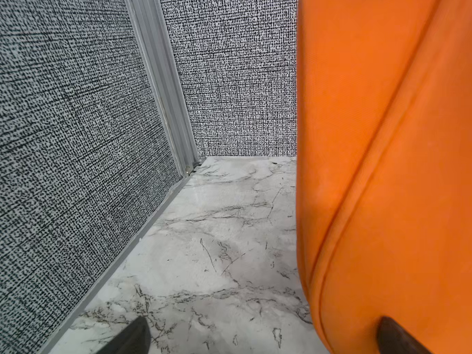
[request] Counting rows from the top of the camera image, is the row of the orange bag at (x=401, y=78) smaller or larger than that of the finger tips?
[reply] Smaller.
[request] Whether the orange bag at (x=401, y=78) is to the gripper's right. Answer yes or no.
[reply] Yes.
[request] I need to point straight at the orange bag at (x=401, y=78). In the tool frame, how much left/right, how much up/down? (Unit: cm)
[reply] Right 4.4 centimetres and up 8.6 centimetres.
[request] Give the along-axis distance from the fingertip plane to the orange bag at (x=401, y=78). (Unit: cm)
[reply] Approximately 1.7 centimetres.
